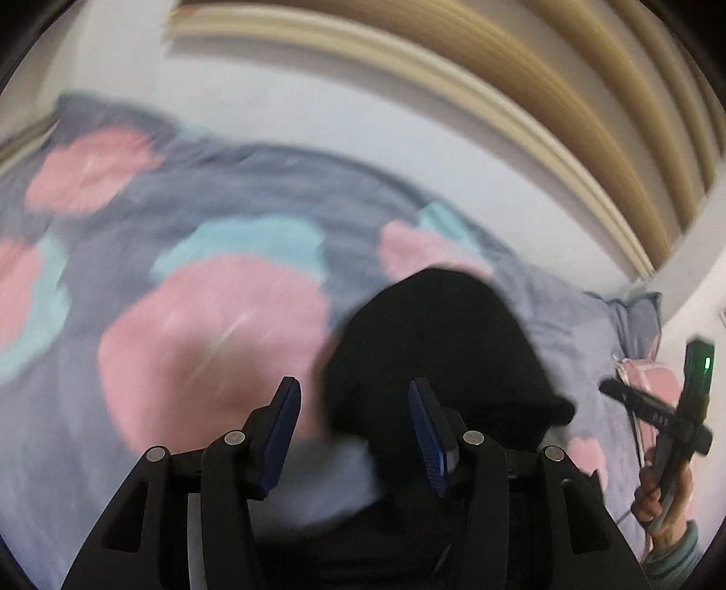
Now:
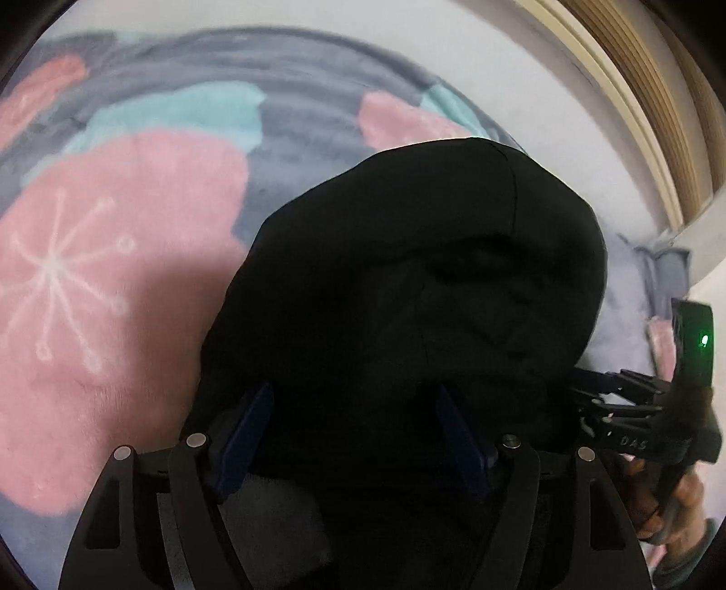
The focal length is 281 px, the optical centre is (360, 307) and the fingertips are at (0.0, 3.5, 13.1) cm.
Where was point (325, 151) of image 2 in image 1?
[363, 281]
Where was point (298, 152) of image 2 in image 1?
[348, 282]
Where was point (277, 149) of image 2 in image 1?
[337, 281]
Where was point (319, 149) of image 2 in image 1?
[359, 279]
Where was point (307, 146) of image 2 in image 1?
[352, 278]
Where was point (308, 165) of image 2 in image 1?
[355, 292]
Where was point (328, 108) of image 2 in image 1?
[361, 244]
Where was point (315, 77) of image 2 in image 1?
[350, 212]
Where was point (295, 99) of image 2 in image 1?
[341, 237]
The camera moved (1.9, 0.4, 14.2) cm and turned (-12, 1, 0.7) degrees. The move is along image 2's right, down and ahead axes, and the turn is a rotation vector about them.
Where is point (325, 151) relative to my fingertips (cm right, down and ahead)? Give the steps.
Same point in image 1: (363, 281)
Lens distortion: too large to triangulate
Depth ~ 15.3 cm
Right of the camera ~ -2.1 cm
Down from the camera ~ -9.6 cm
Offset = (right, down, depth) - fingertips = (-2.1, -9.6, 15.3) - (0.0, 3.5, 13.1) = (-2.1, -13.1, 2.2) cm
Is that point where the fingertips would close? no
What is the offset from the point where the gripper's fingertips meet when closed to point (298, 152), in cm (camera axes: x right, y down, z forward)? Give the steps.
Same point in image 1: (348, 282)
Lens distortion: too large to triangulate
Depth ~ 14.3 cm
Right of the camera ~ -3.6 cm
Down from the camera ~ -9.1 cm
Offset = (right, down, depth) - fingertips = (-3.6, -9.1, 14.3) - (0.0, 3.5, 13.1) = (-3.6, -12.6, 1.2) cm
Is that point where the fingertips would close? no
